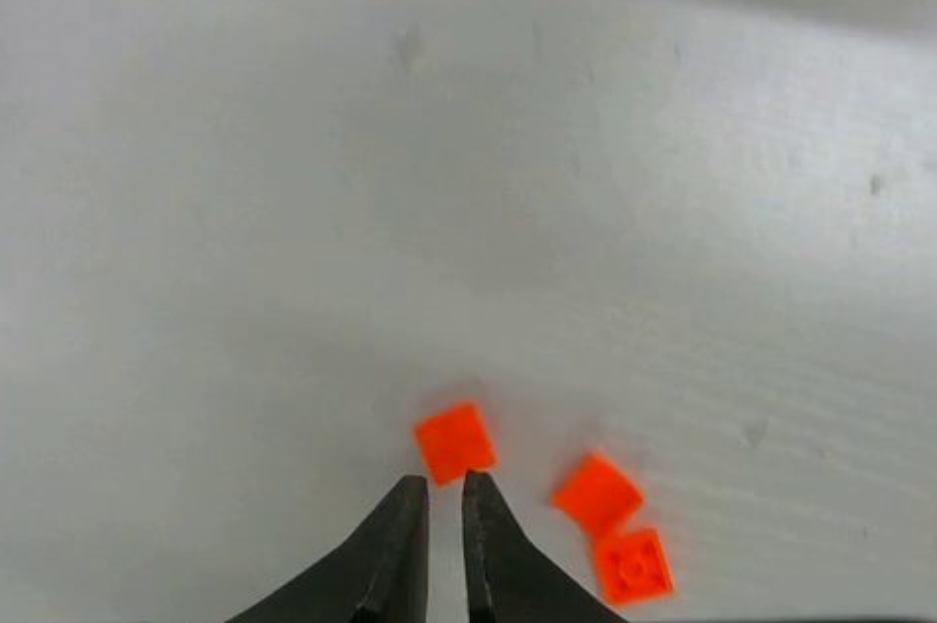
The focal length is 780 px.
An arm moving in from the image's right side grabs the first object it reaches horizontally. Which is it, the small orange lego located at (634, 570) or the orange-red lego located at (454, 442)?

The small orange lego

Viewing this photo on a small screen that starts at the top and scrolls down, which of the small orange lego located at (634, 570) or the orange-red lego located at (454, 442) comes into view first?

The orange-red lego

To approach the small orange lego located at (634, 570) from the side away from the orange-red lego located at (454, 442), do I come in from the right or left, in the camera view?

Right

